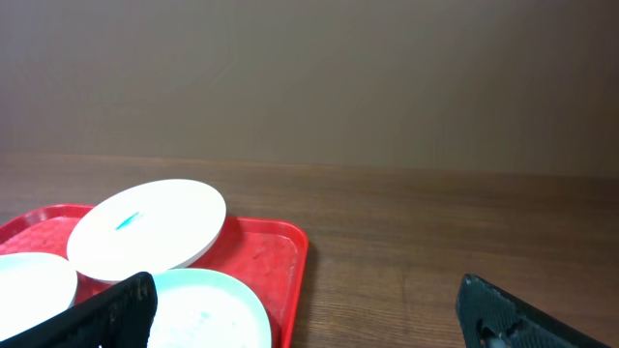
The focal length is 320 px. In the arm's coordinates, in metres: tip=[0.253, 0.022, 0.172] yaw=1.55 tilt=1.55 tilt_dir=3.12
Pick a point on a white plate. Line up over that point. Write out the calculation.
White plate: at (149, 231)
Where the gripper would land: below the image
Error right in the image ≈ -0.209 m
Error up in the image ≈ 0.267 m
Image right, in the arm's axes = (cos(yaw), sin(yaw)) = (cos(1.55), sin(1.55)) = (0.021, 1.000)
Image up, in the arm's axes = (-sin(yaw), cos(yaw)) = (-1.000, 0.021)
Move = error right × image right + error up × image up = -0.209 × (0.021, 1.000) + 0.267 × (-1.000, 0.021) = (-0.271, -0.203) m
Goal = tip + move = (0.253, 0.022) + (-0.271, -0.203) = (-0.018, -0.181) m
Length of the move = √((-0.271)² + (-0.203)²) = 0.339 m
Lined up to begin with (within 0.02 m)? 0.339 ≥ 0.02, so no
